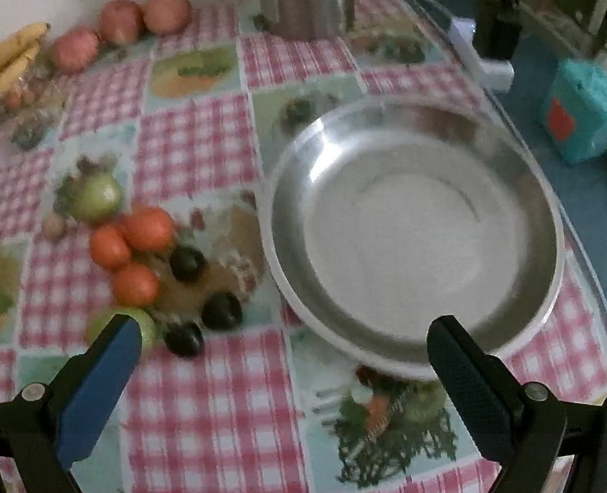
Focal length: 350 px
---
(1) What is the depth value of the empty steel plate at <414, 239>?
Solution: 25.4cm
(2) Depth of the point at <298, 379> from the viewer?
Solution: 21.4cm
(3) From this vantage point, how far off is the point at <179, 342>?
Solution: 21.2cm
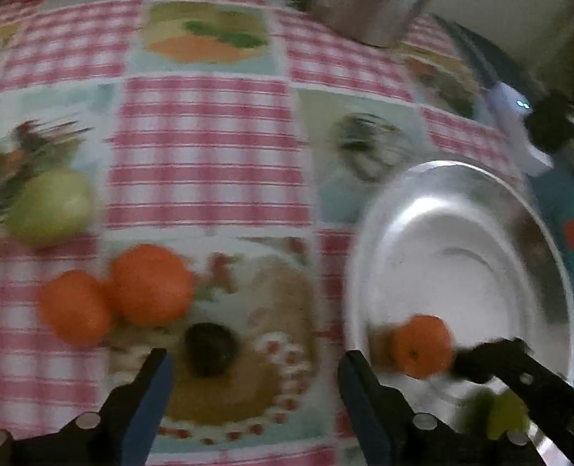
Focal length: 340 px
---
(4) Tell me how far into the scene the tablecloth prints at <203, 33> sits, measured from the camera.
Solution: 23.9cm
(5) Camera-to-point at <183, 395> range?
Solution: 14.4cm
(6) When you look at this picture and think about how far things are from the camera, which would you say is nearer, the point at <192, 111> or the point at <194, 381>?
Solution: the point at <194, 381>
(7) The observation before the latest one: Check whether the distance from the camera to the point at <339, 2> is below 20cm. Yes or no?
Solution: no
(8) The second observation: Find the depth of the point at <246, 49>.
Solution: 24.3cm
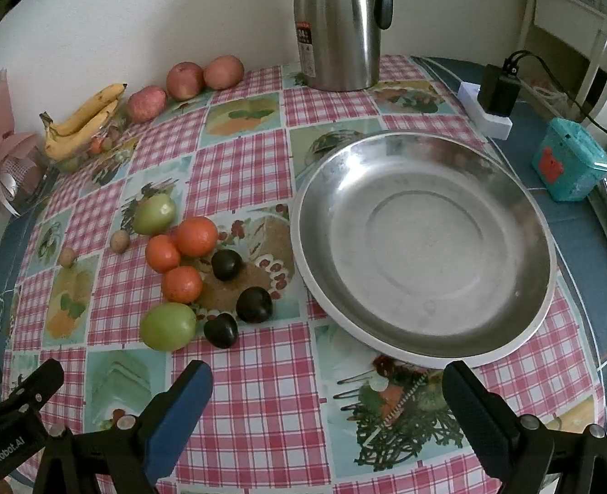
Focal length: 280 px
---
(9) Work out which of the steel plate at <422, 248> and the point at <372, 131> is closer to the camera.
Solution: the steel plate at <422, 248>
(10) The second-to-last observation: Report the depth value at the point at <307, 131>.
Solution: 22.5cm
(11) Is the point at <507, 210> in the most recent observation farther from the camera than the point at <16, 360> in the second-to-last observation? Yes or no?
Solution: yes
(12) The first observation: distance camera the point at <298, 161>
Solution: 26.2cm
